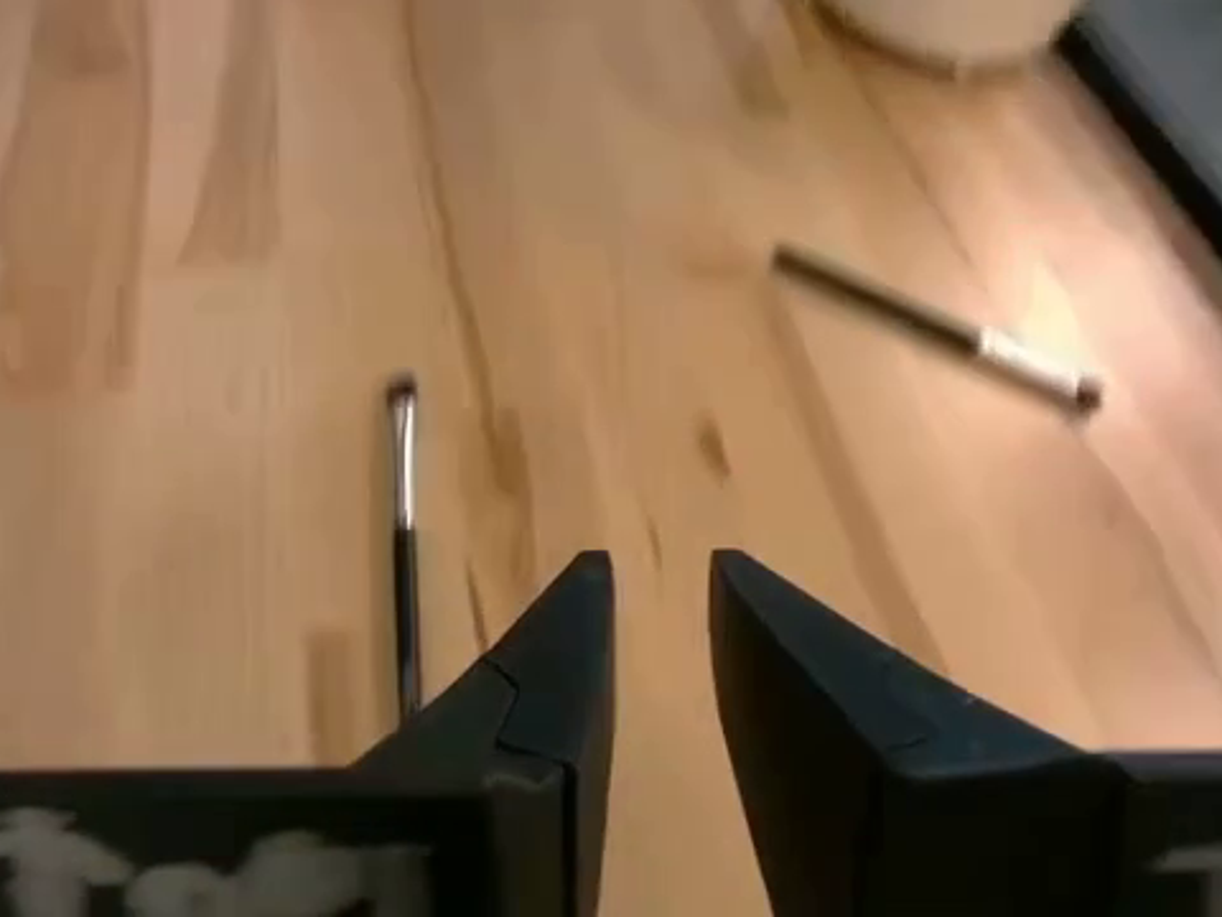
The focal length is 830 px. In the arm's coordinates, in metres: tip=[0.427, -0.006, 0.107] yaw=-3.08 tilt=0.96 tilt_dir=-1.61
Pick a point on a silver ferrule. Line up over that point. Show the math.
Silver ferrule: at (406, 406)
Going straight down, the gripper lands at: (570, 785)
Error right in the image ≈ -0.054 m
Error up in the image ≈ 0.106 m
Image right, in the arm's axes = (cos(yaw), sin(yaw)) = (cos(-3.08), sin(-3.08)) = (-0.998, -0.062)
Image up, in the arm's axes = (-sin(yaw), cos(yaw)) = (0.062, -0.998)
Move = error right × image right + error up × image up = -0.054 × (-0.998, -0.062) + 0.106 × (0.062, -0.998) = (0.060, -0.102) m
Target = tip + move = (0.427, -0.006) + (0.060, -0.102) = (0.487, -0.108) m
Length of the move = √(0.060² + (-0.102)²) = 0.118 m
Lined up before moving (within 0.02 m)? 0.118 ≥ 0.02, so no
